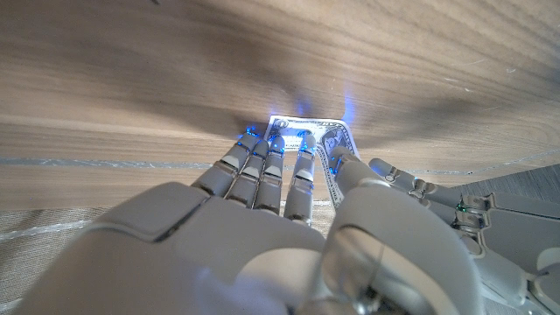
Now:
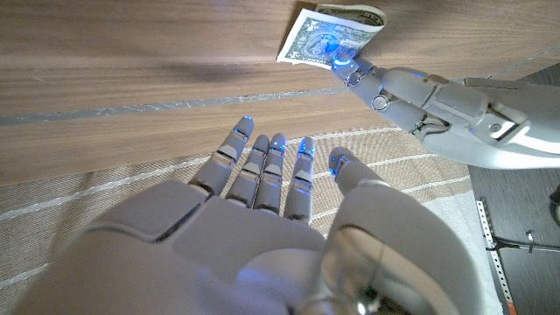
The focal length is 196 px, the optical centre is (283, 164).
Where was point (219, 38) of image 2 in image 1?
[180, 117]
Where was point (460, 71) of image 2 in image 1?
[440, 166]
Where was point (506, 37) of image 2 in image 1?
[479, 146]
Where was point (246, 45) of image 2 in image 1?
[211, 125]
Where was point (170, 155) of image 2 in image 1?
hidden
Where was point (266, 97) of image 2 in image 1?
hidden
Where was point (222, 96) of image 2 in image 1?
[191, 162]
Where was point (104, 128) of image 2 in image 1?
[53, 175]
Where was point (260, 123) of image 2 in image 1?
hidden
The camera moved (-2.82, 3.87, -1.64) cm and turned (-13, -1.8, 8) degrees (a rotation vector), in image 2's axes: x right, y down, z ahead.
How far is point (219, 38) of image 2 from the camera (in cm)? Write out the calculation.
Match in image 1: (180, 117)
Lens distortion: small, but non-square pixels can throw off triangulation
Estimated depth: about 15.8 cm
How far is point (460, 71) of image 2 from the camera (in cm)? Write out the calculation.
Match in image 1: (440, 166)
Lens distortion: small, but non-square pixels can throw off triangulation
Estimated depth: about 35.9 cm
